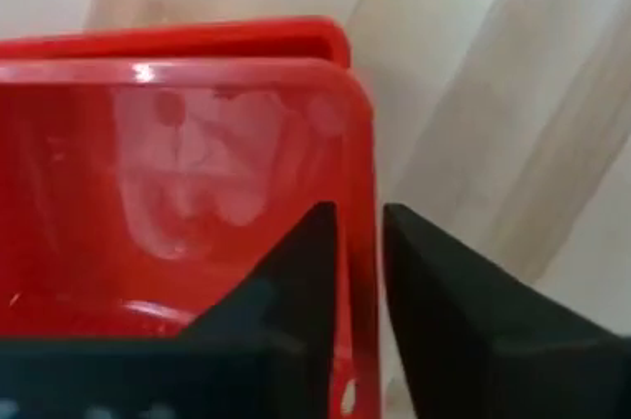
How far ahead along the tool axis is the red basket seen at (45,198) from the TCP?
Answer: 0.099 meters
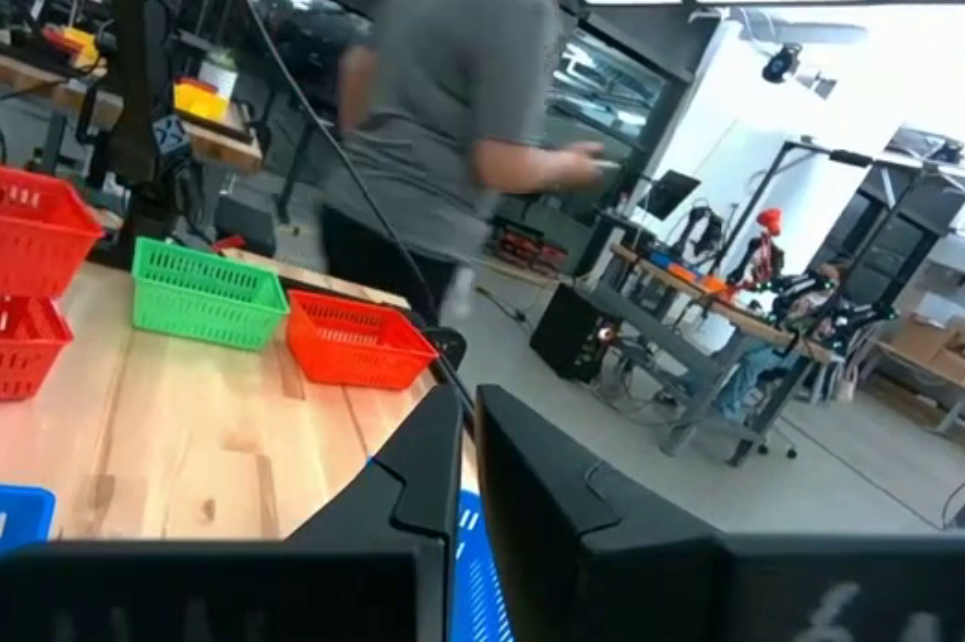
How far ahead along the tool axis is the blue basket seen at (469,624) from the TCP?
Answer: 0.157 meters
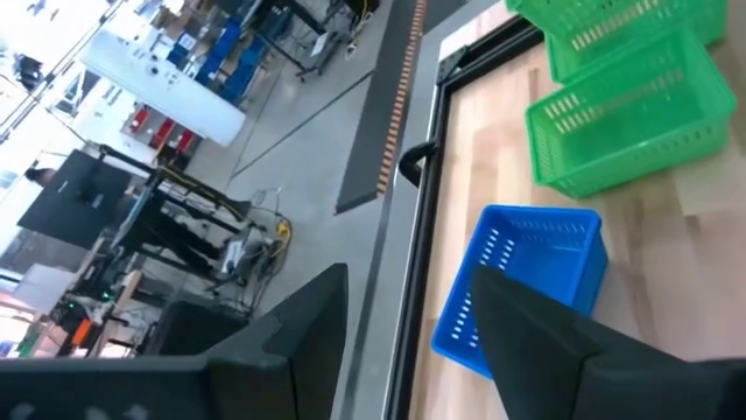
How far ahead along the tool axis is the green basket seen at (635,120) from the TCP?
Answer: 0.292 meters
